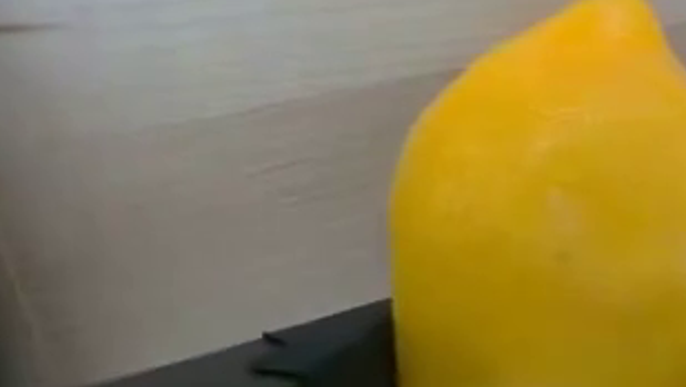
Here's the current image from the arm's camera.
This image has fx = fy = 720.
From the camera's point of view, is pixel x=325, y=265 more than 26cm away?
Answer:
no
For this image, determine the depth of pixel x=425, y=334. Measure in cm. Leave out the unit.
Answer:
9.2
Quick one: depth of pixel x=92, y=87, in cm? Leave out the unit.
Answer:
13.3
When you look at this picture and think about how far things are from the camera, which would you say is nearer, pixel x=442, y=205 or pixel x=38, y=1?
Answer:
pixel x=442, y=205
